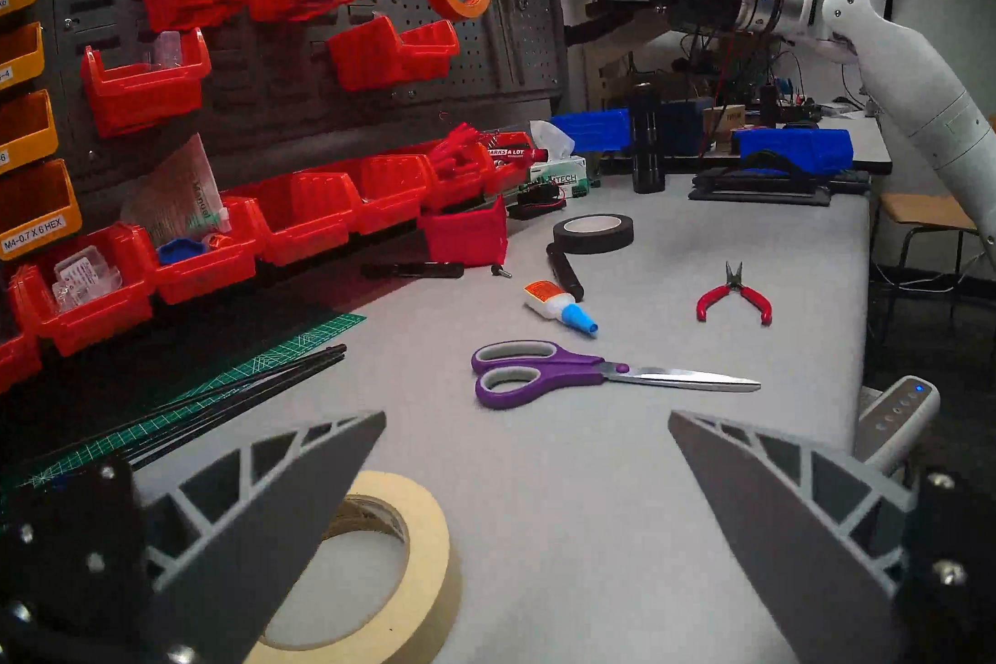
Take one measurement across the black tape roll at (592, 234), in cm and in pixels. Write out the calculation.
Real size ≈ 10.6 cm
Edge pixels: (554, 236), (633, 231)
Size in pixels = √((633 − 554)² + (236 − 231)²) = 79 px
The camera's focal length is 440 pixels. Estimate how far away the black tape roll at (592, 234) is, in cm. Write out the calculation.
Depth = focal length × real size ÷ size in pixels = 440 × 10.6 ÷ 79 = 59.0 cm
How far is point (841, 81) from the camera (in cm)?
188.9
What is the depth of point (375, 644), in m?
0.14
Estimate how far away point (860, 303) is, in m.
0.37
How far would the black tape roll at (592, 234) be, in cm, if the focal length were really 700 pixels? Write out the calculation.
Depth = focal length × real size ÷ size in pixels = 700 × 10.6 ÷ 79 = 93.9 cm
